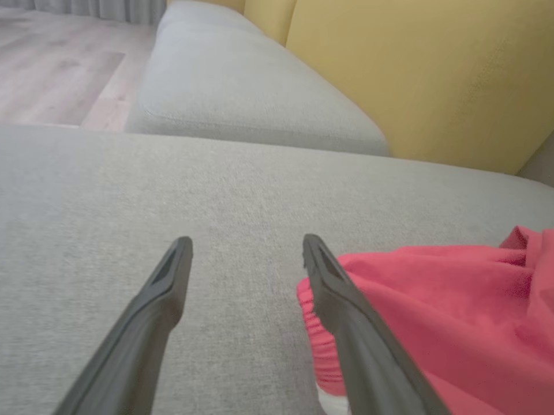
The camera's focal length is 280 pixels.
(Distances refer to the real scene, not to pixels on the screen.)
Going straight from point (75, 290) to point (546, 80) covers 0.80 m.
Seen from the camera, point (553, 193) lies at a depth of 0.54 m.
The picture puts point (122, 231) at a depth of 0.20 m.
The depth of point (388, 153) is 0.69 m.
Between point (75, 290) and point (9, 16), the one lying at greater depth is point (9, 16).
